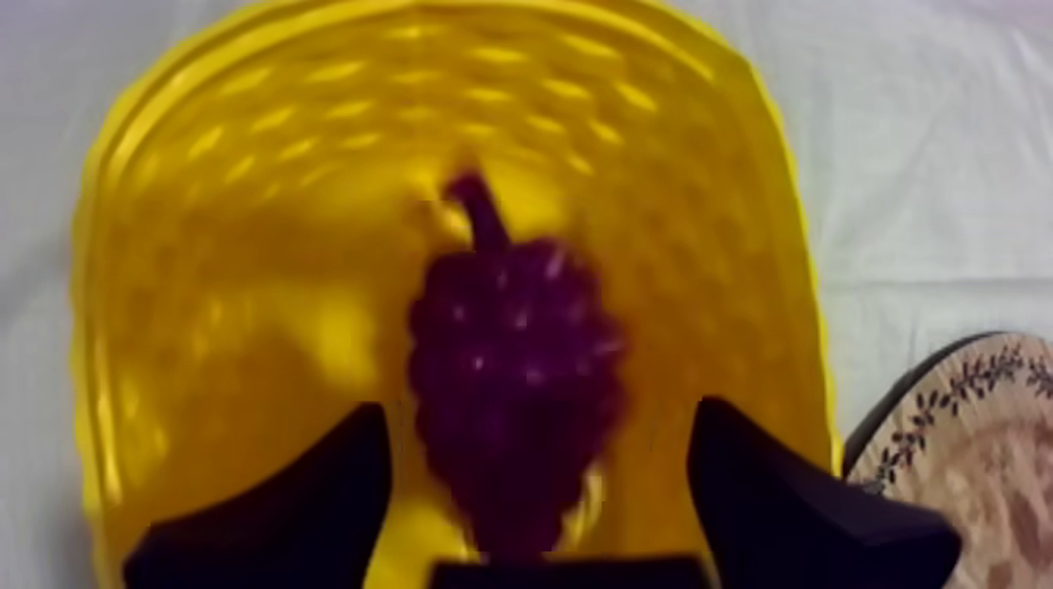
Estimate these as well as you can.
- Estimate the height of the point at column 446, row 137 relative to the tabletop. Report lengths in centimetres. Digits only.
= 2.1
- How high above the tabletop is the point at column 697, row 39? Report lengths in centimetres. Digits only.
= 10.8
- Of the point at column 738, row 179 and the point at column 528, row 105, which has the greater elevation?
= point at column 738, row 179
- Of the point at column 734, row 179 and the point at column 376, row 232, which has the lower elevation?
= point at column 376, row 232
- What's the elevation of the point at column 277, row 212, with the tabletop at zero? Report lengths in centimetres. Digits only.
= 1.6
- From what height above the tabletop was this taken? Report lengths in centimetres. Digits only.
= 24.5
